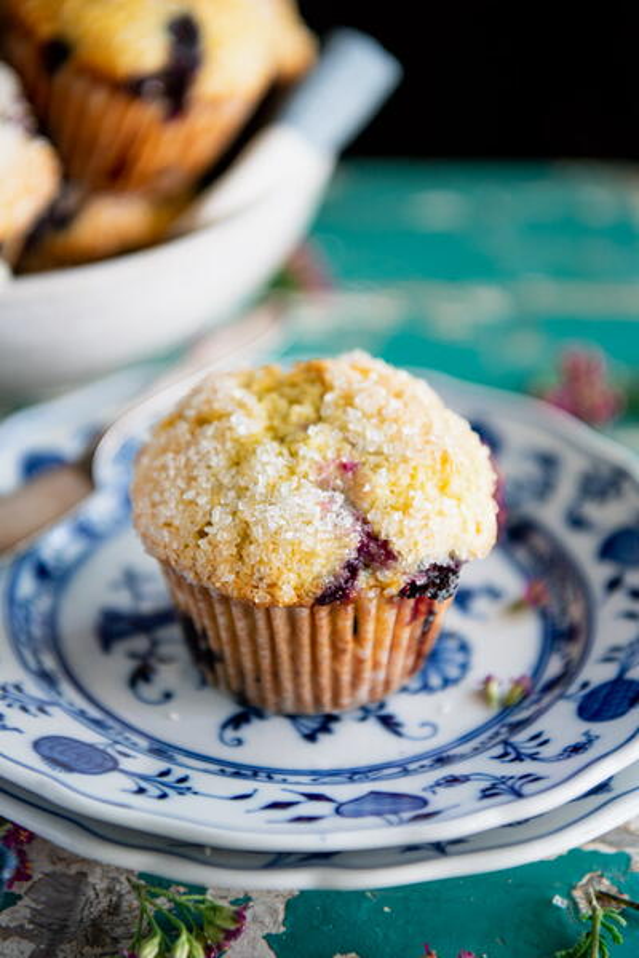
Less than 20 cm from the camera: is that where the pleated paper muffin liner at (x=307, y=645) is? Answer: no
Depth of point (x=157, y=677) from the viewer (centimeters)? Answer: Approximately 37.3 cm.
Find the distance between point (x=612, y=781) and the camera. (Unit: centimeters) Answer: Close to 32.4 cm.
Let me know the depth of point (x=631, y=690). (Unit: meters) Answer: Close to 0.347 m.
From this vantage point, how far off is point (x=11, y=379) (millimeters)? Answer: The depth is 450 mm.
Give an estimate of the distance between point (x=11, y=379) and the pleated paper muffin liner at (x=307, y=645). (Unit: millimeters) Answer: 139 mm
